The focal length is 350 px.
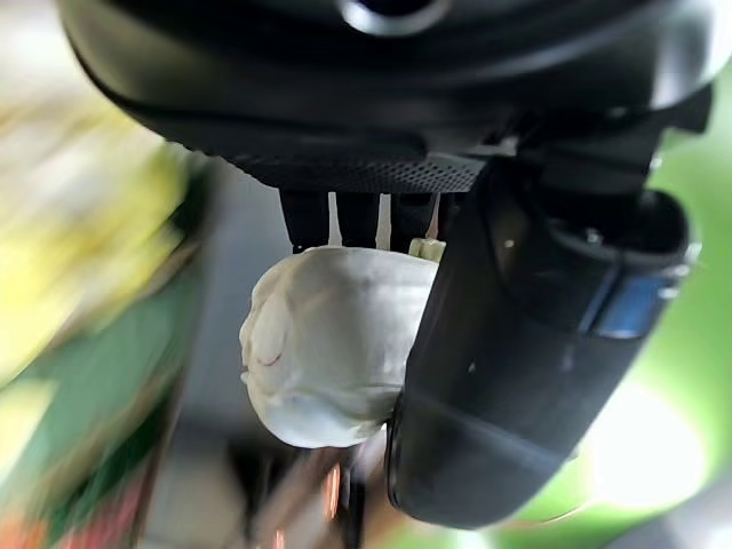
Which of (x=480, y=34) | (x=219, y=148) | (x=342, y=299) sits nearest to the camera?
(x=480, y=34)

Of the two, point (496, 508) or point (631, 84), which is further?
point (496, 508)

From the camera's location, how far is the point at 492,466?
6.4cm

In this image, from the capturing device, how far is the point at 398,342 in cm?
9.2

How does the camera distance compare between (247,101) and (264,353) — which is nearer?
(247,101)

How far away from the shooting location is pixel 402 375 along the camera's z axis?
0.295 ft

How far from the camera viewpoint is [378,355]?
0.296ft

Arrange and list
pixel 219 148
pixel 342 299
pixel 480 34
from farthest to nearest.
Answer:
pixel 342 299
pixel 219 148
pixel 480 34

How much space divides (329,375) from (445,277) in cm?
5.2

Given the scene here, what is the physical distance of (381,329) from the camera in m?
0.093

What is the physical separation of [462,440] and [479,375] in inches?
0.59

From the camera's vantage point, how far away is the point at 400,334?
93mm

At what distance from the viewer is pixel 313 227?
0.429 feet

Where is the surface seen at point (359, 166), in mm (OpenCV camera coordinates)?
(-6, -27, 76)

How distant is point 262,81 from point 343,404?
3.04 inches

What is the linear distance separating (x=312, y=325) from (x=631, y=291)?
75mm

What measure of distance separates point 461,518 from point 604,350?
0.165ft

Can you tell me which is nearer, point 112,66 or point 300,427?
point 112,66

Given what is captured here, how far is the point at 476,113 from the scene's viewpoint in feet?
0.161

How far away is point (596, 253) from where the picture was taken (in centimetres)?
4.4

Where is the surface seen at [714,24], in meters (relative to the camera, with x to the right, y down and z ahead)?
(0.036, -0.029, 0.037)

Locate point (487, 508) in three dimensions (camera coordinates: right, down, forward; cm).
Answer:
(2.1, 4.5, 7.1)
